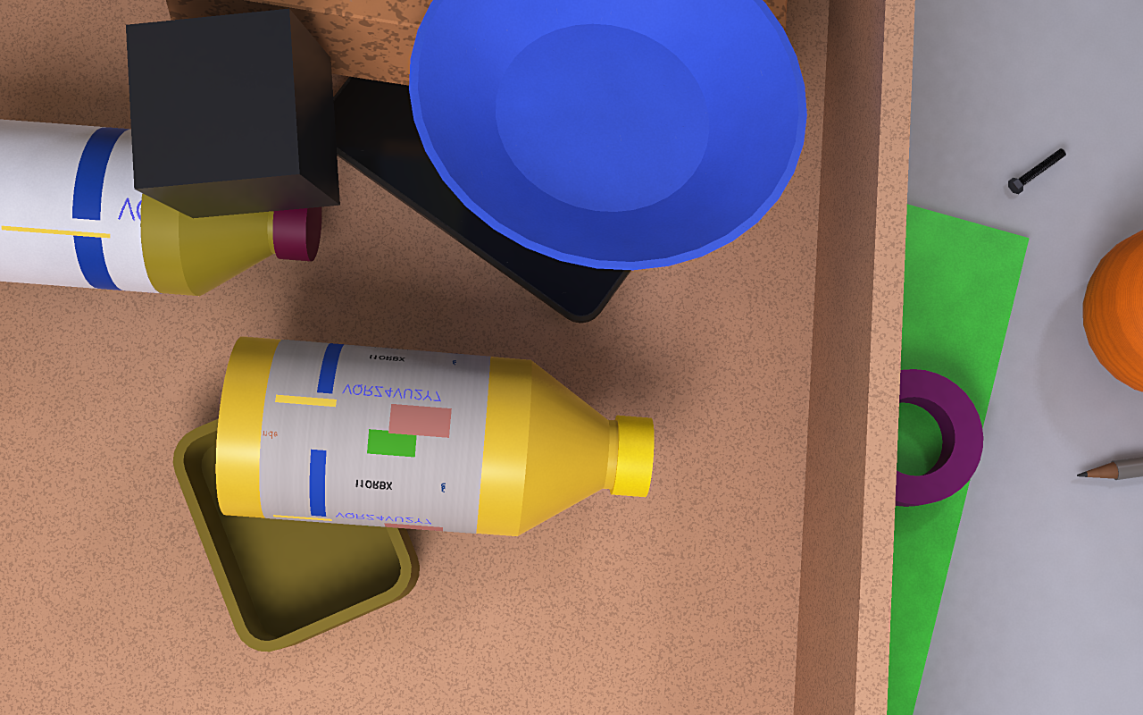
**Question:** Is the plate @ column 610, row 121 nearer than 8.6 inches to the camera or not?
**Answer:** No

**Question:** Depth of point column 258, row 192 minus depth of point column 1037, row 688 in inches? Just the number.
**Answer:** -2.9

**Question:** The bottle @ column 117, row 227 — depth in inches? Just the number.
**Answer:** 20.1

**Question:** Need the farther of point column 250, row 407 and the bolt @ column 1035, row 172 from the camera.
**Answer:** bolt @ column 1035, row 172

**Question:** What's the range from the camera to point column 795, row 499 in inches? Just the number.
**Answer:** 21.9

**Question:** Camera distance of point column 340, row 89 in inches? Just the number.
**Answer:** 22.7

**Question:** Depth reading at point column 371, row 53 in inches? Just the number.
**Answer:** 20.3

